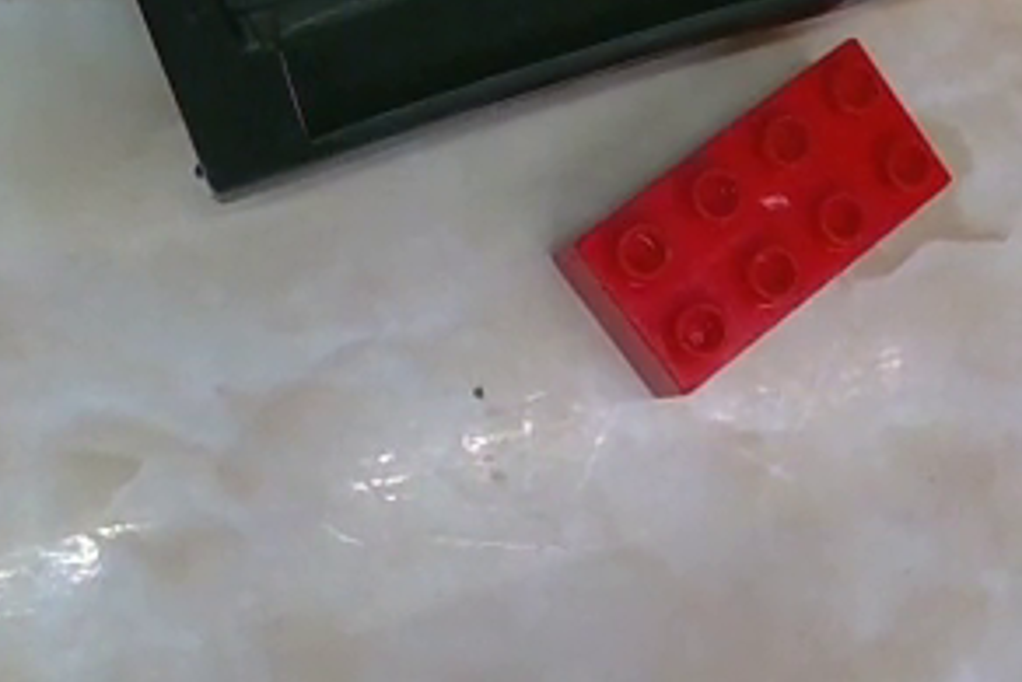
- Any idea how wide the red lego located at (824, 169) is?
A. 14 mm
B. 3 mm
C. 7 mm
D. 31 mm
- D
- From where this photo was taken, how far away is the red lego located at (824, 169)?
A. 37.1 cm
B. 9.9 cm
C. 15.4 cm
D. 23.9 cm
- D
